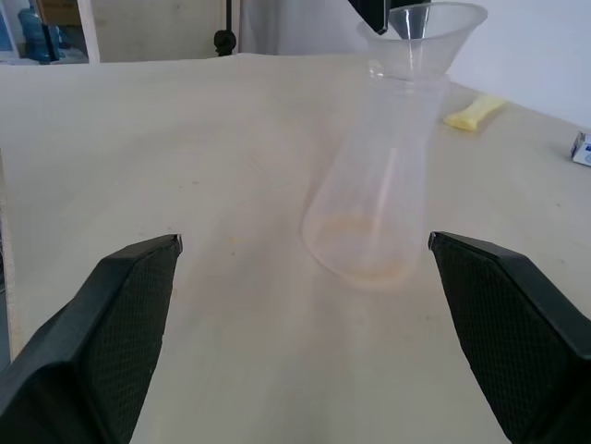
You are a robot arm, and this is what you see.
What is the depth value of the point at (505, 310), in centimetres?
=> About 7 cm.
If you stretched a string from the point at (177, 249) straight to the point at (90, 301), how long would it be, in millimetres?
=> About 38 mm.
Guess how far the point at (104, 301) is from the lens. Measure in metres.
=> About 0.06 m.
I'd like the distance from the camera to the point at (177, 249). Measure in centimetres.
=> About 10 cm.
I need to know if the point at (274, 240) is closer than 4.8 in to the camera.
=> No.
